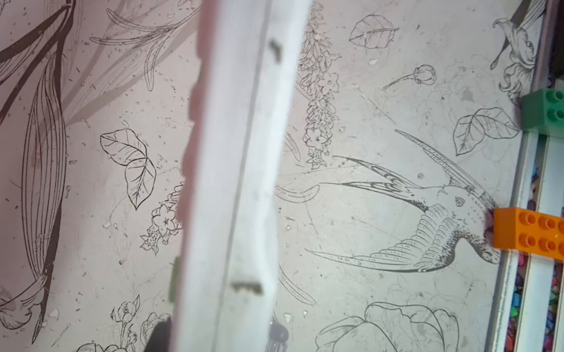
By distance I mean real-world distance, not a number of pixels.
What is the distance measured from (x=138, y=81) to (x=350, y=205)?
8.21 inches

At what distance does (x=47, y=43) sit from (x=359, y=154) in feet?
0.951

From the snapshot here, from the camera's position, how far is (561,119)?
1.086ft

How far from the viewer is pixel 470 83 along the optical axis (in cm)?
34.6

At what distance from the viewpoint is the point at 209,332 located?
56 mm

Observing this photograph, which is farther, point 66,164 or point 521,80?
point 521,80

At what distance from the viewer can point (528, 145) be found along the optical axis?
35.1 cm

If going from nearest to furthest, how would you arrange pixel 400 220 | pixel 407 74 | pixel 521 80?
pixel 400 220
pixel 407 74
pixel 521 80

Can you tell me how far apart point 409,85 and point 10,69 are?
0.358 m

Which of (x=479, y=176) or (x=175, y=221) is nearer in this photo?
(x=175, y=221)

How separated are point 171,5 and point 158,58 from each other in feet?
0.170

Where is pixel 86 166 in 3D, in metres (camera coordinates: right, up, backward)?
(-0.160, 0.007, -0.233)

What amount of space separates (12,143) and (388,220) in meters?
0.321

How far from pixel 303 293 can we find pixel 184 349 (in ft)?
0.738

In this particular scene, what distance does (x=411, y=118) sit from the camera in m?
0.323

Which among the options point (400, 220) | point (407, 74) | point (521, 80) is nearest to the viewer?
point (400, 220)

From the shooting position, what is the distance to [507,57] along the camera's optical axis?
36.2cm

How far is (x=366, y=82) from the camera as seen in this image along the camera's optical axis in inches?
12.46

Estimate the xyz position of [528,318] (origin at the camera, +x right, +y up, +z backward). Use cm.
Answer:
(19.1, -10.6, -32.2)

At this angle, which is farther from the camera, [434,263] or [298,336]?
[434,263]

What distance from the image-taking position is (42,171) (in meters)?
0.223

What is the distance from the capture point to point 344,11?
1.059 feet

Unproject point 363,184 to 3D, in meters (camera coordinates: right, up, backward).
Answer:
(0.065, -0.006, -0.300)
